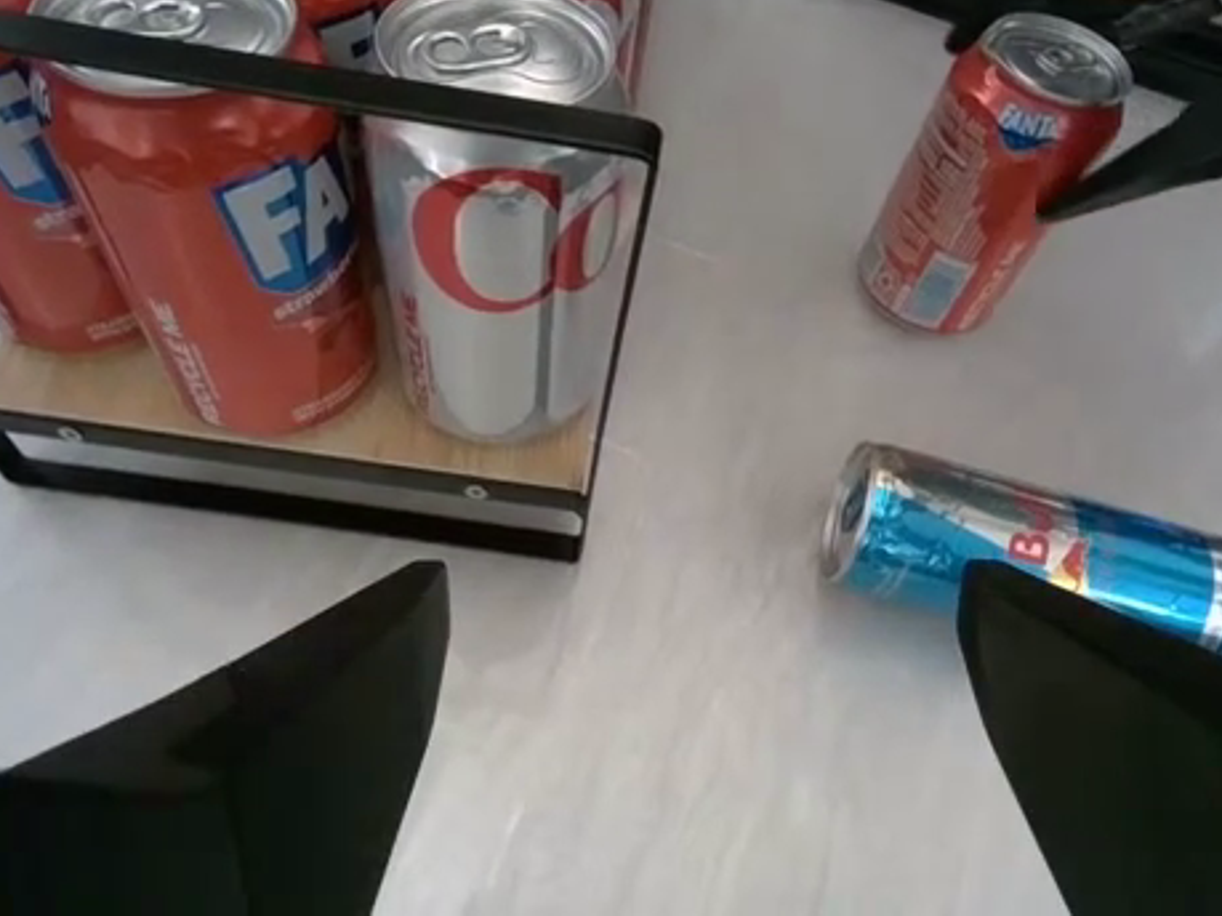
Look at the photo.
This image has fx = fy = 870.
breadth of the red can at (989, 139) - 0.054 metres
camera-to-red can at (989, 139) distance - 0.302 metres
